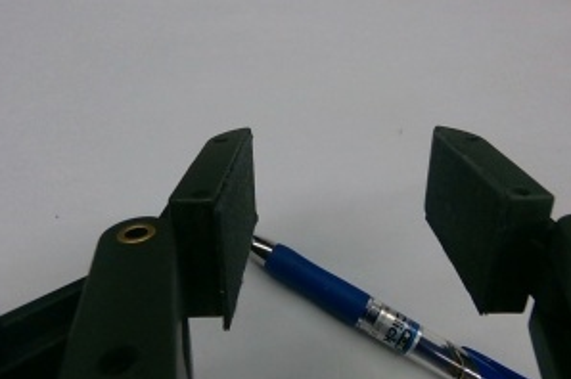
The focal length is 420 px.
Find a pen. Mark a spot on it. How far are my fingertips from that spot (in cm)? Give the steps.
Where the fingertips would meet: pixel (332, 162), depth: about 10.8 cm
Pen: pixel (462, 366), depth: about 13.7 cm
Forward = object depth - fingertip depth = 13.7 - 10.8 = 2.9 cm
Right of the fingertips: about 4.4 cm
Down from the fingertips: about 6.6 cm
Total distance = sqrt(forward^2 + right^2 + down^2) = sqrt(2.9^2 + 4.4^2 + 6.6^2) = 8.4 cm
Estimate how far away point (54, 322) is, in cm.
6.7
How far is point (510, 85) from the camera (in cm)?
24.4
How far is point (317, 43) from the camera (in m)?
0.245
